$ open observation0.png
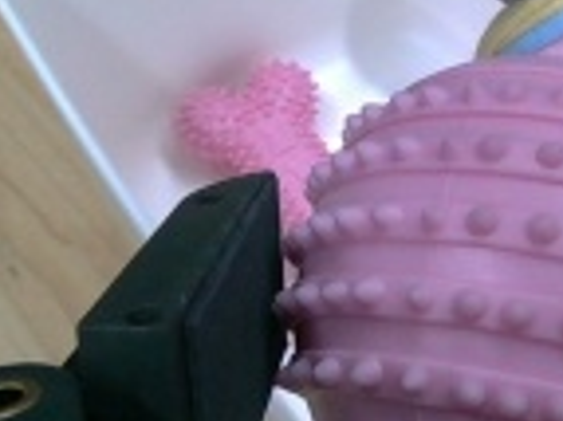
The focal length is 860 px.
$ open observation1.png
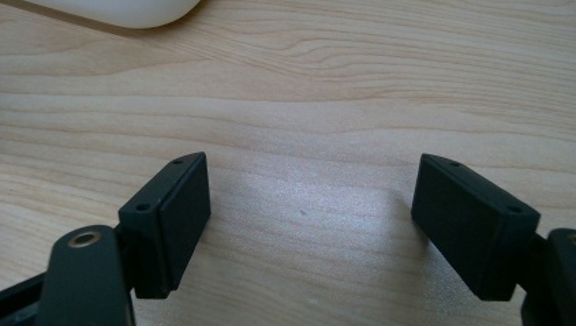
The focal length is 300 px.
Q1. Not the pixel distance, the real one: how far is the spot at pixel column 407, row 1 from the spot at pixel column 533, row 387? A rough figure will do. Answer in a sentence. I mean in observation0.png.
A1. I get 32 cm.

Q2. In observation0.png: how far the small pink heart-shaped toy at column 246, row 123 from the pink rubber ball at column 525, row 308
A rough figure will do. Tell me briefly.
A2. ~26 cm

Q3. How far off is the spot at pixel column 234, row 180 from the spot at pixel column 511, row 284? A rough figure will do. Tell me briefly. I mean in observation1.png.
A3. 8 cm

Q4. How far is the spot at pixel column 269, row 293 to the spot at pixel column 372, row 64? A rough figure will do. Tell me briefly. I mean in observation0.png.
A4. Just about 29 cm.

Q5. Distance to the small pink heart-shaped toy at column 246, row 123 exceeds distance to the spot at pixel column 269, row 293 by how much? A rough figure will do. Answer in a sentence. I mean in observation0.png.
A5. Depth difference is 23 cm.

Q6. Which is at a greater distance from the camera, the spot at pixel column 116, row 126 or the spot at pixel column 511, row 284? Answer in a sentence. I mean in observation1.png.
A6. The more distant is the spot at pixel column 116, row 126.

